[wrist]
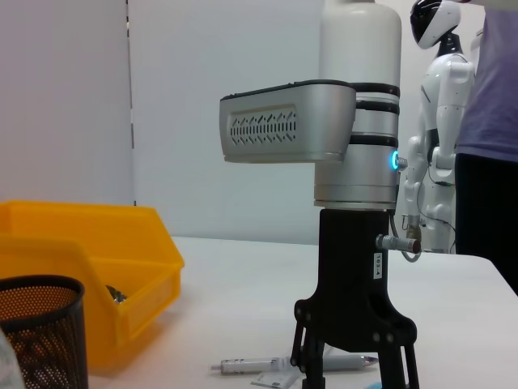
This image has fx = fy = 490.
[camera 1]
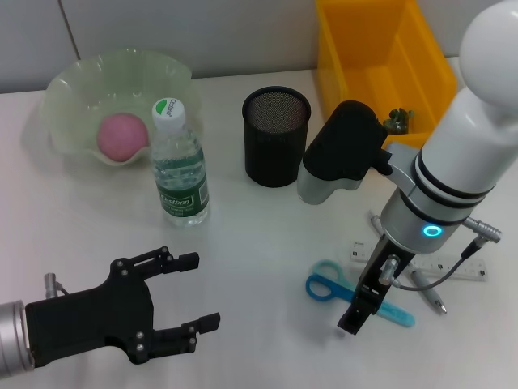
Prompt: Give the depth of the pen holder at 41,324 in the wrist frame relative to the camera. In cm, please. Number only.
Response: 30.2

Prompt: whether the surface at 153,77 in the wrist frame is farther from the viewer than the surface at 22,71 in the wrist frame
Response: Yep

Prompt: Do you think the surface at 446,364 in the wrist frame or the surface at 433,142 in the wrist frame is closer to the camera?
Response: surface at 446,364 in the wrist frame

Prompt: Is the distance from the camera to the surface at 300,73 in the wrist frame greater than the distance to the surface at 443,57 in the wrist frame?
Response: Nope

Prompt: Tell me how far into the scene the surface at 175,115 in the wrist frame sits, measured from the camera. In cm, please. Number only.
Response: 85.1

